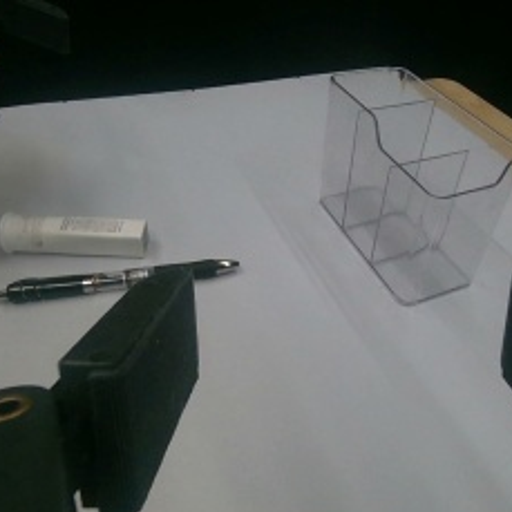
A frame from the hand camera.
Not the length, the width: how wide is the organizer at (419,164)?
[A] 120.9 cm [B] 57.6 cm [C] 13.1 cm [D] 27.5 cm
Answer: C
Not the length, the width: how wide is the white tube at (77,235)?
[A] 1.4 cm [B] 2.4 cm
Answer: B
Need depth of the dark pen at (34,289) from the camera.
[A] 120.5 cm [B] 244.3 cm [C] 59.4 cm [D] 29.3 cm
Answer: D
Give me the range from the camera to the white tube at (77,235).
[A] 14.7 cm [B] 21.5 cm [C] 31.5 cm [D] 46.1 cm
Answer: C
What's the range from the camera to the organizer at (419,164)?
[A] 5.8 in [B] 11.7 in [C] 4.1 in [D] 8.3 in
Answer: B
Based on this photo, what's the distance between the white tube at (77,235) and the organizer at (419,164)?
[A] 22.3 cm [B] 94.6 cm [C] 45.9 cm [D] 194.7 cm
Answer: A
